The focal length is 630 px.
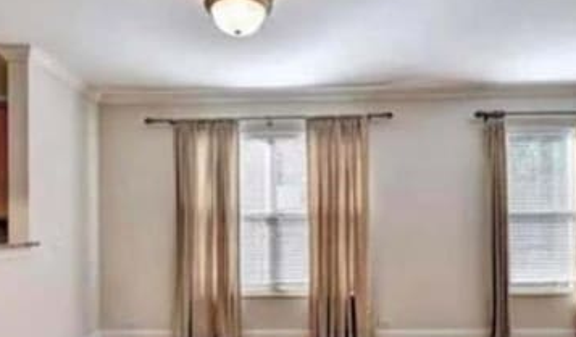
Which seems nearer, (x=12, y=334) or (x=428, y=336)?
(x=12, y=334)

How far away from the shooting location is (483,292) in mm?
6388

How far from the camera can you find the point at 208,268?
20.9ft

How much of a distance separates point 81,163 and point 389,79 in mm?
3109

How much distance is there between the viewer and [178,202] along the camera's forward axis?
255 inches

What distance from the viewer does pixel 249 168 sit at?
6609 millimetres

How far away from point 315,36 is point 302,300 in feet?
9.72

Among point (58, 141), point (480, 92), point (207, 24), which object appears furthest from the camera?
point (480, 92)

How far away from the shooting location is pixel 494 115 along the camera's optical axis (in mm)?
6472

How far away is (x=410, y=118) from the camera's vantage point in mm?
6599

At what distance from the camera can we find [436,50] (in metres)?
5.08

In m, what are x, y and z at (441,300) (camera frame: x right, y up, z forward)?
(1.58, -1.37, 6.42)

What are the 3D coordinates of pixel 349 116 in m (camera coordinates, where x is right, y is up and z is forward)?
(0.63, 0.52, 6.50)

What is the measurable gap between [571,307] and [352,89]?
3.15 metres

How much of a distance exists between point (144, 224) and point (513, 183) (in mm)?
3875

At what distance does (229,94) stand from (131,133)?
1.13 meters

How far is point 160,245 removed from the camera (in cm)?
656

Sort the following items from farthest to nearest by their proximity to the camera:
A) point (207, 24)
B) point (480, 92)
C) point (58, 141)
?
1. point (480, 92)
2. point (58, 141)
3. point (207, 24)

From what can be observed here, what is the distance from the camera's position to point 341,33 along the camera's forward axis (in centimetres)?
458

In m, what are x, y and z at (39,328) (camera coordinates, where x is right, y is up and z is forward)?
(-2.01, -1.29, 4.95)

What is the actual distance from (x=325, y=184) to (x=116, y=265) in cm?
236

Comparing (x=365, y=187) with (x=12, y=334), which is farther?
(x=365, y=187)
